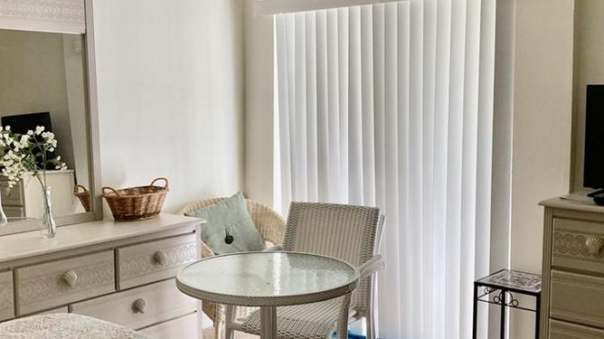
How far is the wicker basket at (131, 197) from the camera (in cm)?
348.6
